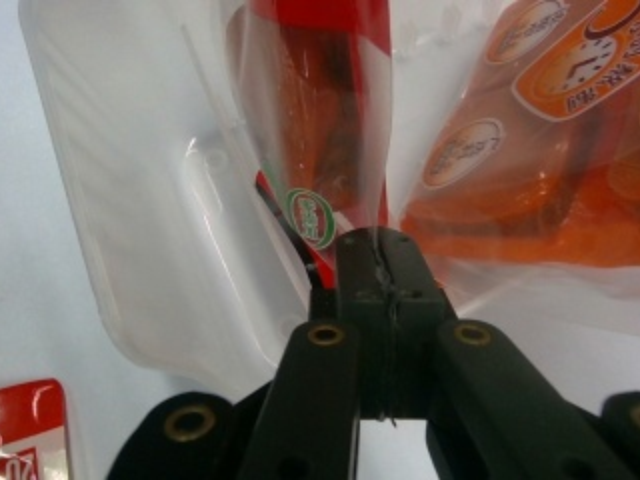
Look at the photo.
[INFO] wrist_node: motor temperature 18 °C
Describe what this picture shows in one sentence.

A black gripper is at a red and clear food packet in a translucent plastic bin, with an orange package beside it and part of another red packet at the lower left.

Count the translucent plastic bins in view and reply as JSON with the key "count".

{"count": 1}

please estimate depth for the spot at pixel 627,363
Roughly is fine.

Its depth is about 0.16 m.

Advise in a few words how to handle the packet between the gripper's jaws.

Grip gently to avoid tearing it.

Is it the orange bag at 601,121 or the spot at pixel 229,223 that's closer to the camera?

The closer one is the orange bag at 601,121.

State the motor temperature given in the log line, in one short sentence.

The motor temperature is 18 °C.

